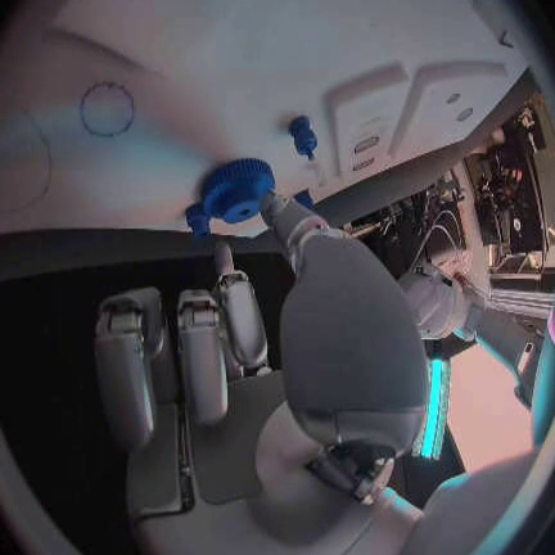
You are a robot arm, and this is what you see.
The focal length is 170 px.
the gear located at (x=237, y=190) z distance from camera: 11.7 cm
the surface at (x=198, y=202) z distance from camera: 13.1 cm
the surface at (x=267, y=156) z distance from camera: 11.4 cm
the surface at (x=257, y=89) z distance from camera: 6.1 cm
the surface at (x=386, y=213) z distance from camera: 114.9 cm
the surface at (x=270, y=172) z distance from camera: 12.2 cm
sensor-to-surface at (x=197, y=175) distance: 10.2 cm
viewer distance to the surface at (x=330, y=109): 8.6 cm
